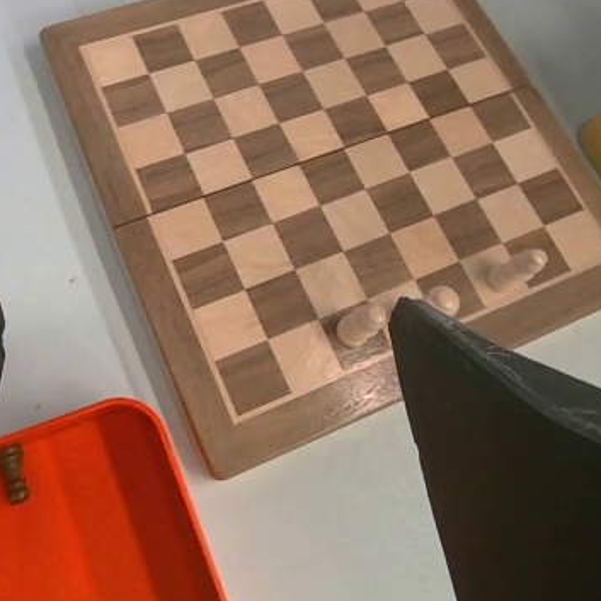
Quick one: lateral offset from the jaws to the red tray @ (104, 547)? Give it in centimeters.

Left by 4.9 cm.

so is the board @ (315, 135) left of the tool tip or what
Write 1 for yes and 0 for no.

0

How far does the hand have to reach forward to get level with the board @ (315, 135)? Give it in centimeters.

21.6 cm.

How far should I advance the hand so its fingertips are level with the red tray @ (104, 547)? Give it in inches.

0.2 in.

